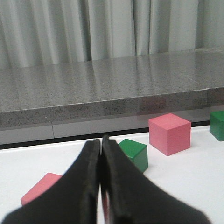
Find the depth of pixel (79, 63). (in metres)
1.060m.
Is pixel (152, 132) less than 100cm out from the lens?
Yes.
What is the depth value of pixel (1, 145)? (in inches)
22.0in.
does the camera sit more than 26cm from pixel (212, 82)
Yes.
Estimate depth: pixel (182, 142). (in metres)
0.480m.
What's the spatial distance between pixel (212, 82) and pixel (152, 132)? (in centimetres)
21.7cm.
